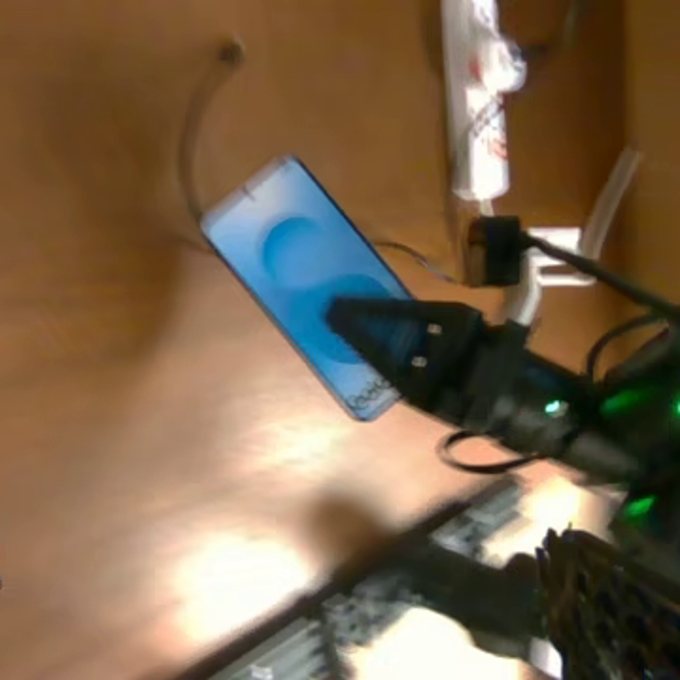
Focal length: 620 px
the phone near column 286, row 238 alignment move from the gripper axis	0.2 in to the right, 1.4 in down.
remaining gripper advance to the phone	11.3 in.
